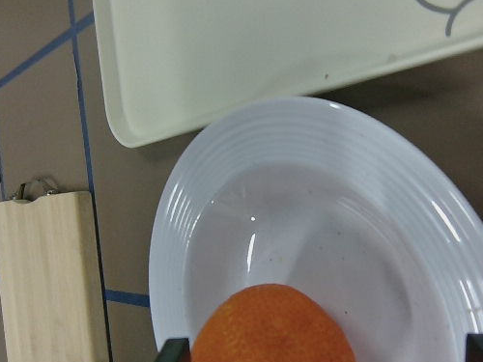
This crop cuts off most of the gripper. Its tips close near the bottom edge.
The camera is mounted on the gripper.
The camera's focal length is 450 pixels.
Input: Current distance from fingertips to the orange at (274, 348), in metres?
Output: 0.032 metres away.
